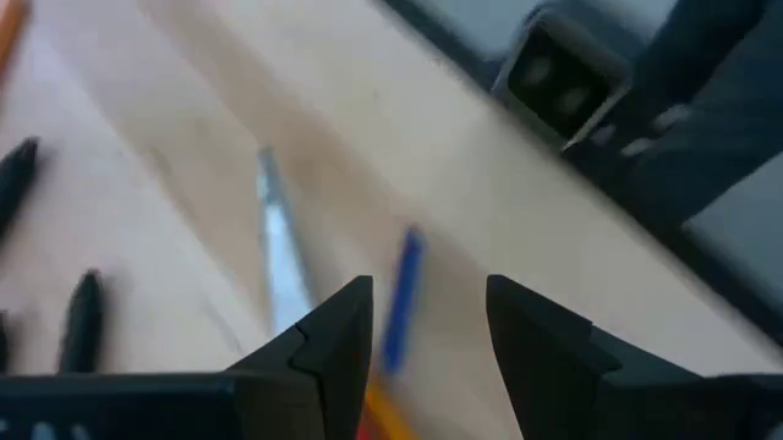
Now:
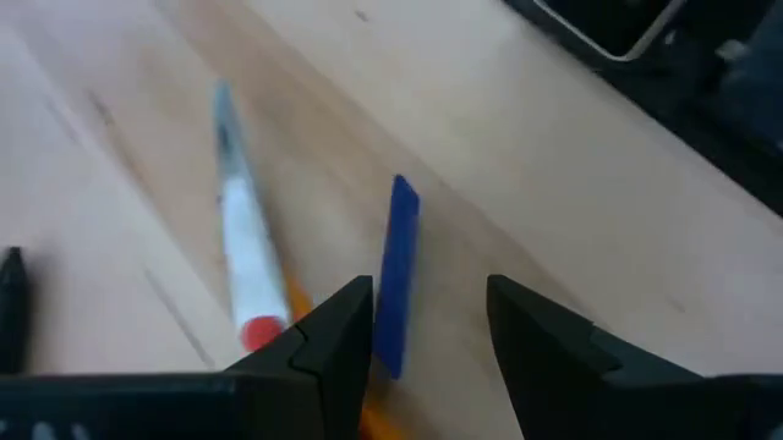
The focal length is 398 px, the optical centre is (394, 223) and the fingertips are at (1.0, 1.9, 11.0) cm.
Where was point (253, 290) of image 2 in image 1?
[290, 307]
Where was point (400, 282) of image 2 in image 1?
[406, 303]
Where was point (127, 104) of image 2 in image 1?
[182, 155]
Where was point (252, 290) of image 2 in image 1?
[289, 307]
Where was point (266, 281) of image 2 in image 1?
[300, 301]
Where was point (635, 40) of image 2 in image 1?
[578, 130]
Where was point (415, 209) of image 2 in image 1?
[420, 249]
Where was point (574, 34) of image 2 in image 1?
[537, 119]
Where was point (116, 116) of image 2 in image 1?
[173, 165]
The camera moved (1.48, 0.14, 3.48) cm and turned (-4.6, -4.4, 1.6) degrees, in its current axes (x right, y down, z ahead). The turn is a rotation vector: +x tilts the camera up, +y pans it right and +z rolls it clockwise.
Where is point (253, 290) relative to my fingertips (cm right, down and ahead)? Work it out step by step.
Match in image 1: (290, 307)
Lens distortion: small
Without the rotation = (290, 307) rotated by (4.6, 4.4, -1.6) degrees = (325, 275)
Shift in x = 325 - 253 = 72 px
Pixels from centre = 325 - 394 = -69 px
Depth = (focal length * move right - pixels from centre * move ahead) / shift = (398 * 1.48 - (-69) * 3.48) / 72 = (589.04 - (-240.12)) / 72 = 829.16 / 72 = 11.5 cm
Right of the camera = (x - centre x) * depth / focal length = (253 - 394) * 11.5 / 398 = -4.1 cm
Down from the camera = (y - centre y) * depth / focal length = (290 - 223) * 11.5 / 398 = 1.9 cm
Offset = (right, down, depth) - fingertips = (-4.1, 1.9, 11.5) - (1.0, 1.9, 11.0) = (-5.1, 0.0, 0.5) cm
If I closed now, would that point be between the fingertips? no
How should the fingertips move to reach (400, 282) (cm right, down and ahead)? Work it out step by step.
Match in image 1: (406, 303)
Lens distortion: small
Without the rotation = (406, 303) rotated by (4.6, 4.4, -1.6) degrees = (438, 270)
Shift in x = 438 - 400 = 38 px
Pixels from centre = 438 - 394 = 44 px
Depth = (focal length * move right - pixels from centre * move ahead) / shift = (398 * 1.48 - 44 * 3.48) / 38 = (589.04 - 153.12) / 38 = 435.92 / 38 = 11.5 cm
Right of the camera = (x - centre x) * depth / focal length = (400 - 394) * 11.5 / 398 = 0.2 cm
Down from the camera = (y - centre y) * depth / focal length = (282 - 223) * 11.5 / 398 = 1.7 cm
Offset = (right, down, depth) - fingertips = (0.2, 1.7, 11.5) - (1.0, 1.9, 11.0) = (-0.8, -0.2, 0.5) cm
If I closed now, would that point be between the fingertips? maybe
